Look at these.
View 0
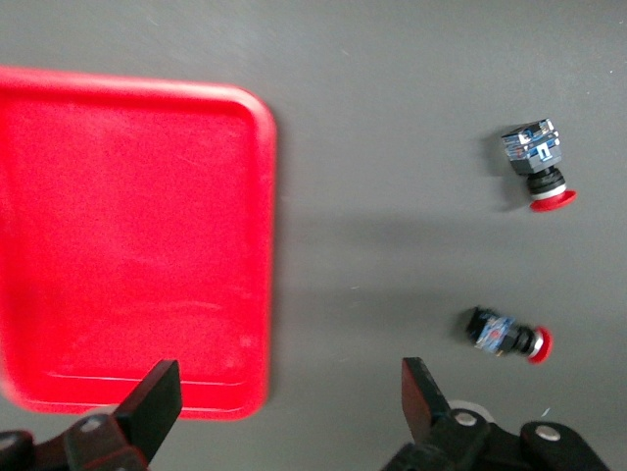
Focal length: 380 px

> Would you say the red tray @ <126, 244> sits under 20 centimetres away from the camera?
No
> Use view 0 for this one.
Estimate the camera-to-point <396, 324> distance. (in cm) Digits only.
40.4
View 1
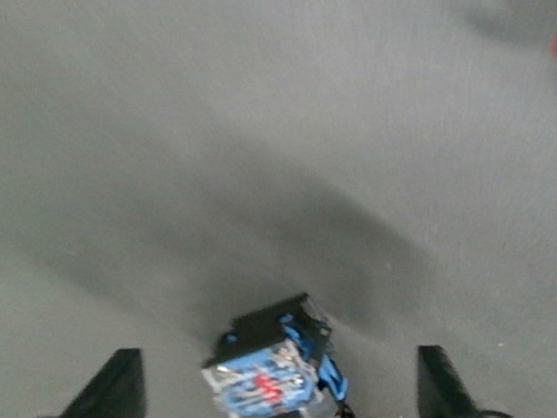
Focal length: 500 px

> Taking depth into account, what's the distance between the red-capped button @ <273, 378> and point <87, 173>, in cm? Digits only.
9.6
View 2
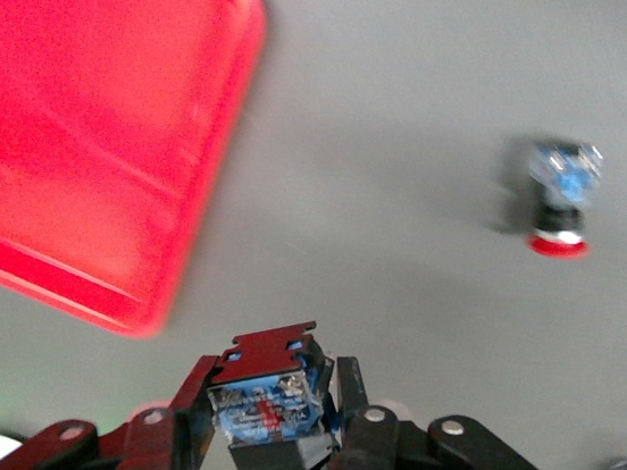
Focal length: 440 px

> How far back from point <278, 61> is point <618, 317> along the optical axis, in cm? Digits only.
5.9
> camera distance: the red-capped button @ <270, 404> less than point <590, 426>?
Yes
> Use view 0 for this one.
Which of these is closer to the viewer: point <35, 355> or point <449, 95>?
point <449, 95>
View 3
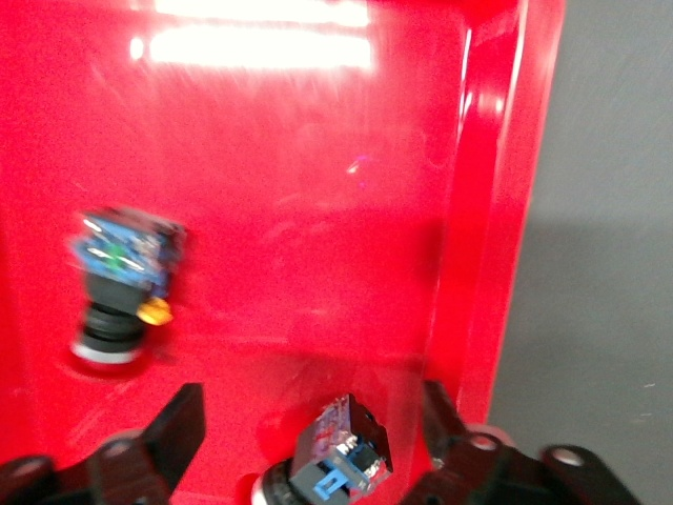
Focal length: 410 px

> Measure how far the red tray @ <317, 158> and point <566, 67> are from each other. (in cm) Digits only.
10.9
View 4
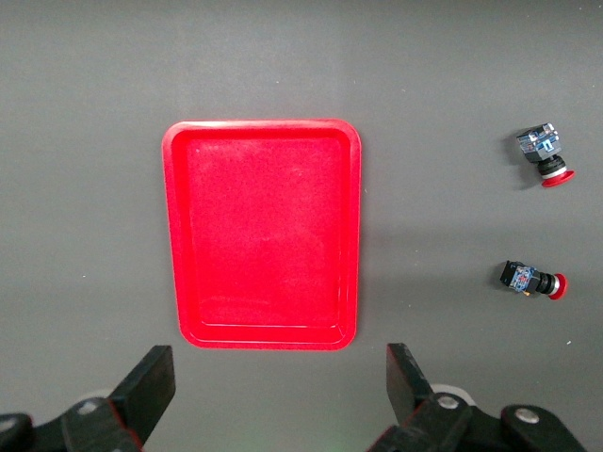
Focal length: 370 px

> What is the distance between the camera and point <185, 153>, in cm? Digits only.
51.3
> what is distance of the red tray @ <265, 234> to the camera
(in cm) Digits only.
53.6
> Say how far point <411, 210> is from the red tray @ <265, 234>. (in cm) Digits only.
21.2
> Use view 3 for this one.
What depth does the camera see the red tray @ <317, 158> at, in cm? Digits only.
18.1
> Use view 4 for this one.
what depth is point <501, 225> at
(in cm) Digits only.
51.5
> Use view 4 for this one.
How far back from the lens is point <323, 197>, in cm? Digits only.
51.9
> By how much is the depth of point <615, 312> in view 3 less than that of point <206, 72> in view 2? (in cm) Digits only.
13.8
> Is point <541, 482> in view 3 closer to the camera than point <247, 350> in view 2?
Yes
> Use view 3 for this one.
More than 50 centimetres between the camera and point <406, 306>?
No
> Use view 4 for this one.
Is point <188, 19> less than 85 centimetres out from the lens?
Yes
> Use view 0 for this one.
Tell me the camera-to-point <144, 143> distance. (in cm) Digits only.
35.0
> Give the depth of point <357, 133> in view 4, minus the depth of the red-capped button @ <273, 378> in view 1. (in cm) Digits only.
34.1
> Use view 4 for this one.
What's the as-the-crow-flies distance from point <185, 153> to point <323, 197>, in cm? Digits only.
20.4
